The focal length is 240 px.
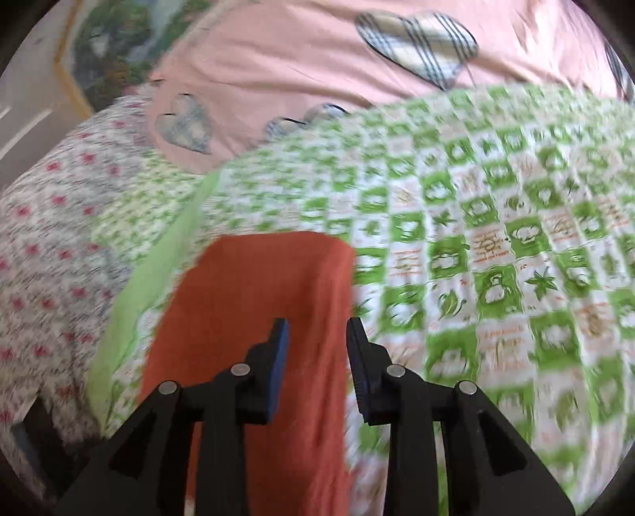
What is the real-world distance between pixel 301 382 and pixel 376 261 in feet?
0.43

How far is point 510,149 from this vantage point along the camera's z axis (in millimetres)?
192

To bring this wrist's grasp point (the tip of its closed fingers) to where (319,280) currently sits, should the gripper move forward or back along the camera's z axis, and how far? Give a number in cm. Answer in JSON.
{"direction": "forward", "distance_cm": 5.9}

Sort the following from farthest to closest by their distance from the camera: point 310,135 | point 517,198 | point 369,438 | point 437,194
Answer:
1. point 310,135
2. point 437,194
3. point 517,198
4. point 369,438

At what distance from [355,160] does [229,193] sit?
0.902 ft

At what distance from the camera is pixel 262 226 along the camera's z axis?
0.35 metres

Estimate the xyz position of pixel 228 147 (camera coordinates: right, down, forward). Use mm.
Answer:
(-218, -290, 544)

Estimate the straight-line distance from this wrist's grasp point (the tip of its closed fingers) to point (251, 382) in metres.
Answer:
0.06

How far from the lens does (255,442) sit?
12.4 cm

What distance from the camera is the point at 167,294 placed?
1.244ft

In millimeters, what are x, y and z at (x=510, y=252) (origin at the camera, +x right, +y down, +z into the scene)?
(159, -9, 153)

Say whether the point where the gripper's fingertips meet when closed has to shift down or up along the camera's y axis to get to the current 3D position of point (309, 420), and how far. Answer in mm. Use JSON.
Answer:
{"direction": "down", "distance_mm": 57}

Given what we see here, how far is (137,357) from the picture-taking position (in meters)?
0.29

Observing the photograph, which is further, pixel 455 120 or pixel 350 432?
pixel 455 120

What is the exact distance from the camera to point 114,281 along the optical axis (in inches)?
20.40

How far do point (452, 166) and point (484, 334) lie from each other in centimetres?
20.1

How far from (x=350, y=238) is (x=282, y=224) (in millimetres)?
112

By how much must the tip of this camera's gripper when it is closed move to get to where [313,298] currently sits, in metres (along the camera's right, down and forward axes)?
(-0.002, -0.010, 0.050)

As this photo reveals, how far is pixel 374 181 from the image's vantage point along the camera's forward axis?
0.954 ft

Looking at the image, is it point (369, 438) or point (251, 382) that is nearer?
point (251, 382)

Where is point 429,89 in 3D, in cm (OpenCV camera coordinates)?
(20.5, -31.0, 32.3)

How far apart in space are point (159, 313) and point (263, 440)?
0.32 meters

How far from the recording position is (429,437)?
0.05 metres

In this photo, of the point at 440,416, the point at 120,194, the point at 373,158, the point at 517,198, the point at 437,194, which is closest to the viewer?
the point at 440,416

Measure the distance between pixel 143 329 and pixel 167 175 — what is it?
0.47 meters

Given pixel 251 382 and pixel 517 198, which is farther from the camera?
pixel 517 198

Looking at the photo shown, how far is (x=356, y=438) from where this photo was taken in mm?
137
